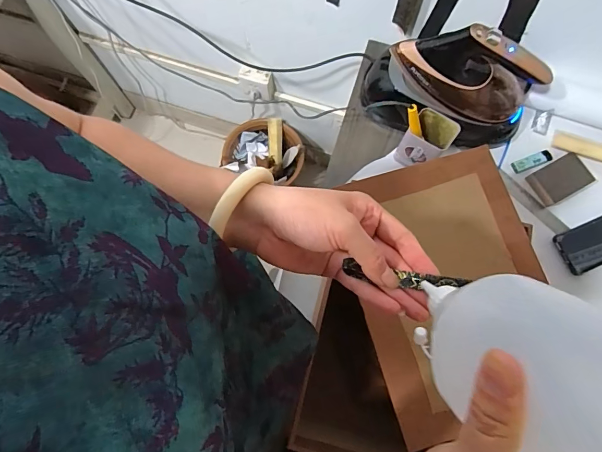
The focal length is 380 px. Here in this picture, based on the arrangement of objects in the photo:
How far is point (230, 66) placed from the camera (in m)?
1.06

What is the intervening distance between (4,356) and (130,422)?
0.07 meters

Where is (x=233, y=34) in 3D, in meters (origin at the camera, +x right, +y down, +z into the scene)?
(-0.168, -0.476, 0.935)

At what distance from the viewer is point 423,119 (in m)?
0.67

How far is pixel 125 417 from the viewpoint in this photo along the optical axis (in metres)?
0.19

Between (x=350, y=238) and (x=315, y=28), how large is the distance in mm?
713

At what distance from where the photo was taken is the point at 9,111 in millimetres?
185

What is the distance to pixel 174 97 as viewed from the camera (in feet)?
4.43

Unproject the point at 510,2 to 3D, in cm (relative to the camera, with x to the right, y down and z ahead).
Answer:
(35.1, -37.4, 62.7)

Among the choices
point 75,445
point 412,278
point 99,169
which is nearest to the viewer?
point 75,445

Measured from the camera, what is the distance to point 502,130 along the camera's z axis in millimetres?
711

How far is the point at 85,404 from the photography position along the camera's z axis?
0.569ft

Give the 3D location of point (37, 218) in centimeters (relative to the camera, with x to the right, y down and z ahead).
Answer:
(-11.8, -0.3, 16.8)

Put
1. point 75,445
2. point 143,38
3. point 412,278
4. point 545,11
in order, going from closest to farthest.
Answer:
point 75,445, point 412,278, point 545,11, point 143,38

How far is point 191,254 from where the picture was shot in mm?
236

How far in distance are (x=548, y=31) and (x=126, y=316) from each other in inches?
30.99

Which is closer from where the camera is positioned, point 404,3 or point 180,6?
point 404,3

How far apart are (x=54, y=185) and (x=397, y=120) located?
65.8 cm

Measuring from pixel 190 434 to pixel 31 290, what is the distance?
11.1 centimetres

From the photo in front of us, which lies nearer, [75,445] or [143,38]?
[75,445]

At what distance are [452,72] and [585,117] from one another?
1.083 ft

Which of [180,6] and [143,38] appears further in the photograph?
[143,38]

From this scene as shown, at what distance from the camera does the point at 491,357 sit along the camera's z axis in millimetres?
146
